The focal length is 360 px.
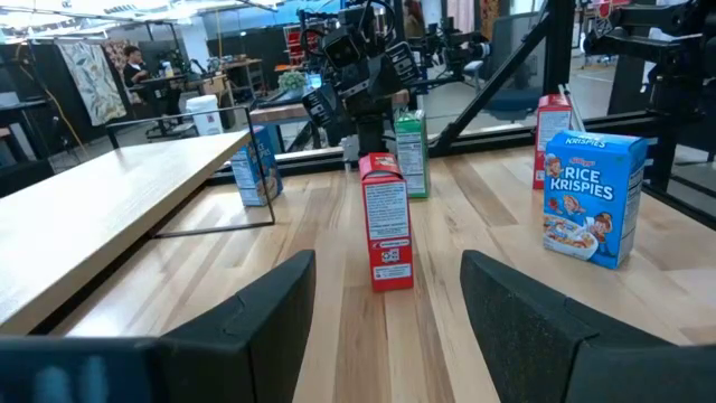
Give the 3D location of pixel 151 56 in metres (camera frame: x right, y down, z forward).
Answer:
(-2.168, -1.536, 3.726)

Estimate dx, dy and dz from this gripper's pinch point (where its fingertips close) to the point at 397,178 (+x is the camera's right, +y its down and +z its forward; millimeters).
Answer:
(23, -42, 215)

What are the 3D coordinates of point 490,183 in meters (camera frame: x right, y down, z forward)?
(0.210, -0.035, 0.585)

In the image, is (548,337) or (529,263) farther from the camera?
(529,263)

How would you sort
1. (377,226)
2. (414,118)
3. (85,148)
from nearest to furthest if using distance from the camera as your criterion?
(377,226), (414,118), (85,148)

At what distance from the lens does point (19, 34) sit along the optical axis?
337.6 centimetres

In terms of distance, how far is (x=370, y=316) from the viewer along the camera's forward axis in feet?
1.128

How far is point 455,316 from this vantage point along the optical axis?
327mm

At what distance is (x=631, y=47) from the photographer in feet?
2.348

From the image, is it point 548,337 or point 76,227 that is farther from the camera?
point 76,227

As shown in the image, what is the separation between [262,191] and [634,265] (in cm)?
51.8

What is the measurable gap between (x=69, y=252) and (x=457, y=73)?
1817 mm

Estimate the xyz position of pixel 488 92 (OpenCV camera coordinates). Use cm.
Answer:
(24.5, -21.5, 69.1)

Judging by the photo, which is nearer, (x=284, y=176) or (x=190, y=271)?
(x=190, y=271)

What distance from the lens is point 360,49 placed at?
0.542 metres

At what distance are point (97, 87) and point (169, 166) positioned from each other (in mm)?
4014

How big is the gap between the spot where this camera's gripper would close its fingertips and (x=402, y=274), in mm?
259

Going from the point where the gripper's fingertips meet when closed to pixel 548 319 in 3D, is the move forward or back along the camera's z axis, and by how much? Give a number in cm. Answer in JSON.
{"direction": "back", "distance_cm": 4.4}

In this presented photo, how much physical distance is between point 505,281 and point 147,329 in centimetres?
39.7

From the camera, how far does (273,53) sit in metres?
3.812

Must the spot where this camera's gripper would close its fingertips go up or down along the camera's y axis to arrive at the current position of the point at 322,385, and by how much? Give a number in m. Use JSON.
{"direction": "down", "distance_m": 0.122}

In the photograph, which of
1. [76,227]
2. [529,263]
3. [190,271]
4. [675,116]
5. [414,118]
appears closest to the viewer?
[76,227]

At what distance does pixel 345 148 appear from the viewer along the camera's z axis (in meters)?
0.763

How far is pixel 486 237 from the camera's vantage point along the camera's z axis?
0.439m

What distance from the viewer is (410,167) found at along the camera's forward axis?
55.1 cm

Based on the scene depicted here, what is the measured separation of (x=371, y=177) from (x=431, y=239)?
165mm

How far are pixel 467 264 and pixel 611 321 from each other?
4.1 cm
